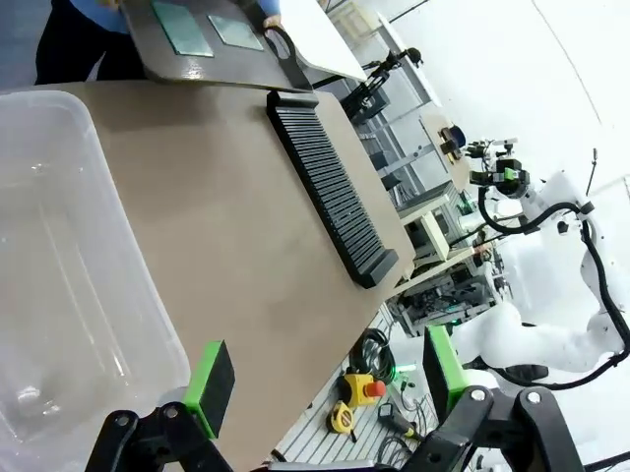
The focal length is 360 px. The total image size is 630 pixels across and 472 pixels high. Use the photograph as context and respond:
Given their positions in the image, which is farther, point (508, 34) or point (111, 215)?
point (508, 34)

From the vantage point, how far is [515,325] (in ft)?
2.67

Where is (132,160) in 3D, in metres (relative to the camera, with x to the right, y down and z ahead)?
(-0.253, -0.112, 0.444)

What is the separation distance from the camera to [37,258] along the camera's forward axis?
0.985 feet

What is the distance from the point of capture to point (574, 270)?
130.94 inches

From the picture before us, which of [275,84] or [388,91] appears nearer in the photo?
[275,84]

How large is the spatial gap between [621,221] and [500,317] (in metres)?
3.82

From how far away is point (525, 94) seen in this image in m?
3.22

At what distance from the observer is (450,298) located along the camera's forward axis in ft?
9.63

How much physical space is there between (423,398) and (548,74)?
12.313 feet

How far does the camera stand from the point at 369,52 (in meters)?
3.62

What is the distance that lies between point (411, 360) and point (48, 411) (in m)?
0.90

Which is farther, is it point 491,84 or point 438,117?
point 491,84

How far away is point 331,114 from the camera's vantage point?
3.322 ft

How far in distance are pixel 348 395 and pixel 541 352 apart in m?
0.51

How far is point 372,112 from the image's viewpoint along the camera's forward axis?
3368mm

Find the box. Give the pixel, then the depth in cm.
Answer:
(58, 294), 30.8 cm

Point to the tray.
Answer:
[227, 64]

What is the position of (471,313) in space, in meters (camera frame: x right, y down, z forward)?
(1.224, 0.564, 2.581)
